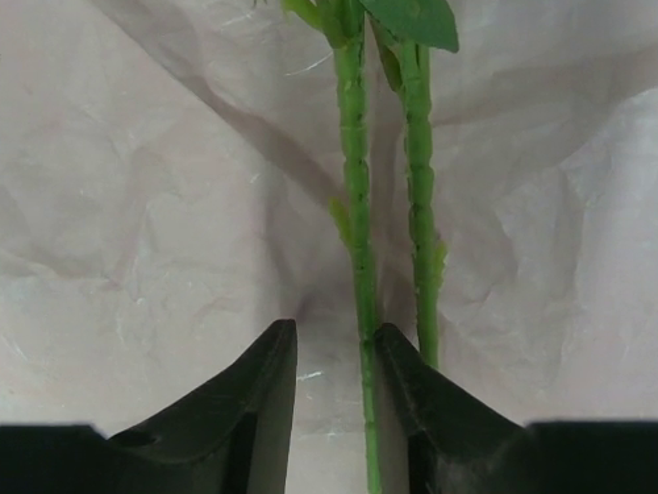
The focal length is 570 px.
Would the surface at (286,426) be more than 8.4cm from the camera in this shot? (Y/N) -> Y
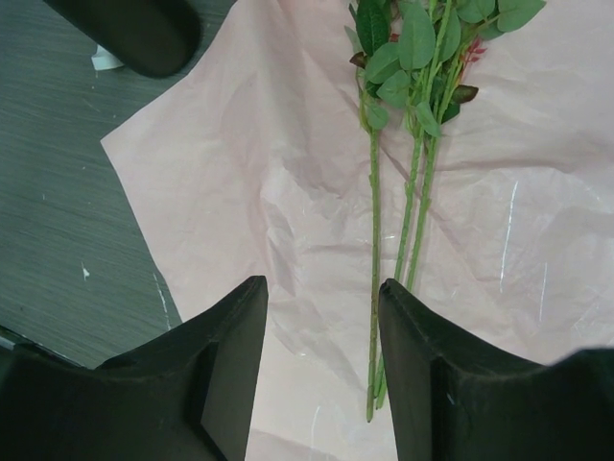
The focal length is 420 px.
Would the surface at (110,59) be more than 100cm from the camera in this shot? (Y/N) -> N
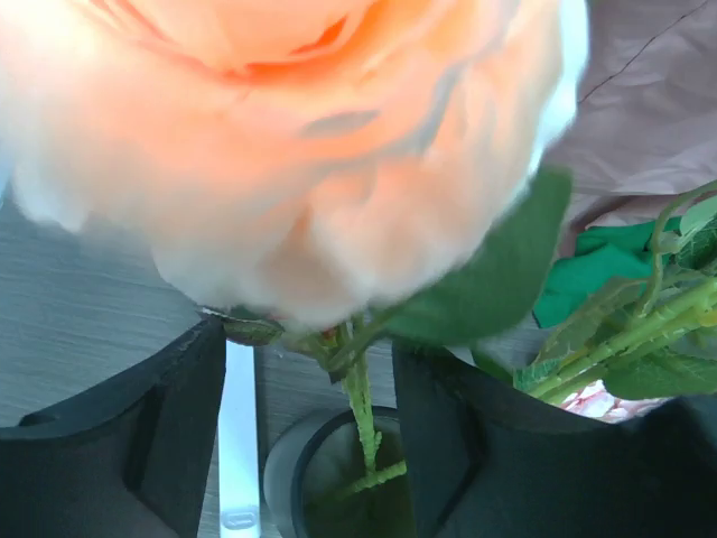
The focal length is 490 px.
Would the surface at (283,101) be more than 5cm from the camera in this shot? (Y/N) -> Y
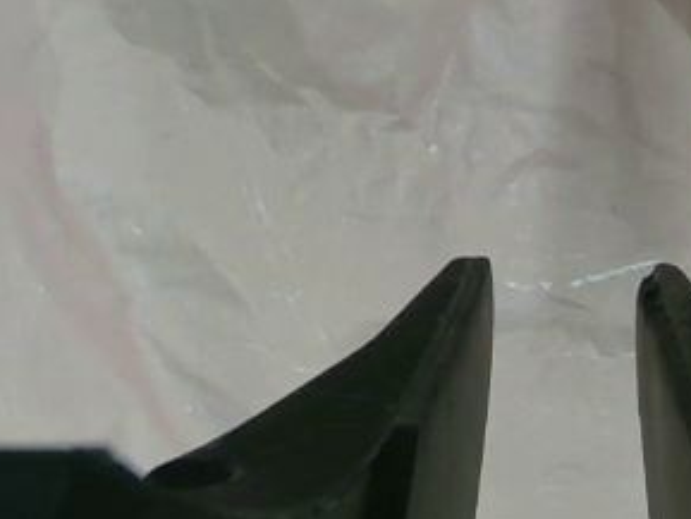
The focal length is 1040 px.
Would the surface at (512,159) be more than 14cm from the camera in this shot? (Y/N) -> Y
